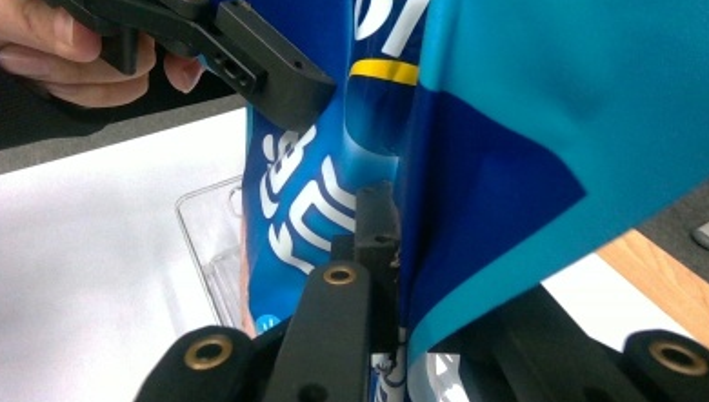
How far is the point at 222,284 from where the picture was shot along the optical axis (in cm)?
31.4

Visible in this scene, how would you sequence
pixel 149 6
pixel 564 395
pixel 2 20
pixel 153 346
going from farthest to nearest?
1. pixel 153 346
2. pixel 2 20
3. pixel 149 6
4. pixel 564 395

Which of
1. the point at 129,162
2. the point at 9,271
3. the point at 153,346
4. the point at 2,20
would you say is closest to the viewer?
the point at 2,20

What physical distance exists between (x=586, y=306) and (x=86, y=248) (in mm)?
412

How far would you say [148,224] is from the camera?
355 millimetres

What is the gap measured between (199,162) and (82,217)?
0.372 feet

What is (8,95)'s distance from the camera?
0.559 feet

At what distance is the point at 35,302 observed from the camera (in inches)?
11.93

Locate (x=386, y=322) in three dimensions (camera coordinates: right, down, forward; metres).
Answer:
(0.007, 0.025, 0.081)

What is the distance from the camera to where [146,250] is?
1.102 feet

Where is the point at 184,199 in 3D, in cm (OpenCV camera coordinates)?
(-11.8, -0.1, 27.5)

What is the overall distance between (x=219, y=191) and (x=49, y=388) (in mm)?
167

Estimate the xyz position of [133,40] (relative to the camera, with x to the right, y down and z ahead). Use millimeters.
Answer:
(-79, -57, 140)

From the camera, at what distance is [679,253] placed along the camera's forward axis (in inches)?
42.90

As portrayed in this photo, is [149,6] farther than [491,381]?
Yes

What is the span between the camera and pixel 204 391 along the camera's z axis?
0.052 meters

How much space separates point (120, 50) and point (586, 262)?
0.358 metres

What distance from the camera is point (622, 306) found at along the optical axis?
0.307 m

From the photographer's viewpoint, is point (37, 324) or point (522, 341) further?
point (37, 324)

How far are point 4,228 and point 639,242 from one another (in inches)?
22.82

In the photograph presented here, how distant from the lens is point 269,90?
0.133 metres

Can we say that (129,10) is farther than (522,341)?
Yes

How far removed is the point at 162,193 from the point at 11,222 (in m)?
0.127
